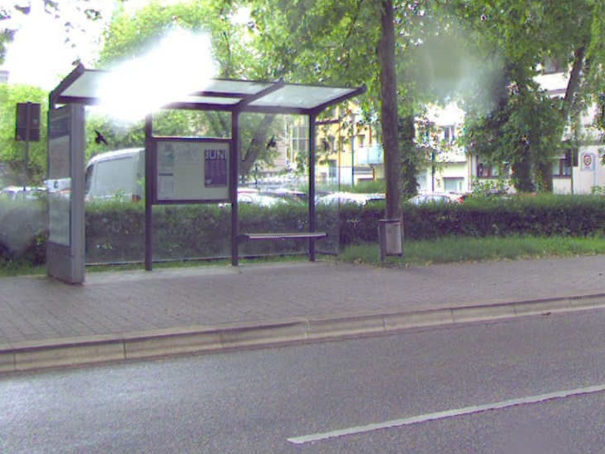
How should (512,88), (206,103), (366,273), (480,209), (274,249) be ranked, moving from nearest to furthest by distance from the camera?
1. (366,273)
2. (206,103)
3. (274,249)
4. (480,209)
5. (512,88)

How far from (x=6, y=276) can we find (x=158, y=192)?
8.93 ft

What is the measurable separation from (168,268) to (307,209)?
125 inches

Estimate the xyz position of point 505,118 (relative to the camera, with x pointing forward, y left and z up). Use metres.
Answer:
(25.32, -6.34, 3.27)

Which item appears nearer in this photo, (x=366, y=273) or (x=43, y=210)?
(x=366, y=273)

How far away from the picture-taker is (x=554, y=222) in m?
20.1

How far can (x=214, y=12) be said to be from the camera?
135 ft

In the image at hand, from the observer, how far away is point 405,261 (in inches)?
523

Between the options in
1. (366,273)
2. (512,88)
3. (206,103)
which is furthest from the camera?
(512,88)

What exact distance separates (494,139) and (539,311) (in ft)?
54.4

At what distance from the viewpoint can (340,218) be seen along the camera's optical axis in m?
17.1

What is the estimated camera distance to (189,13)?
3952cm

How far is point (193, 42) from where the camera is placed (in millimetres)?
40090

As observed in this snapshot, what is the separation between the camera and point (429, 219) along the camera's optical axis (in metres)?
18.4

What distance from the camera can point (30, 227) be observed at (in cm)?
1402

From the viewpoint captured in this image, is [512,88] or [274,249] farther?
[512,88]

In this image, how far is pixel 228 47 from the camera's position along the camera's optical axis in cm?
4320

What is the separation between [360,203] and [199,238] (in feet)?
11.8

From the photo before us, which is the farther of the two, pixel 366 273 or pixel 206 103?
pixel 206 103

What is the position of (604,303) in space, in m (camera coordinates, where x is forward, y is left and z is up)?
(10.74, -3.93, -0.94)

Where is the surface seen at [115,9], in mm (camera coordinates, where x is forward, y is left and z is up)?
(44045, 10193, 11450)

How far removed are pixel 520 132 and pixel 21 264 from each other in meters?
18.3

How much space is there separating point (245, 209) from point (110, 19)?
31.9 m
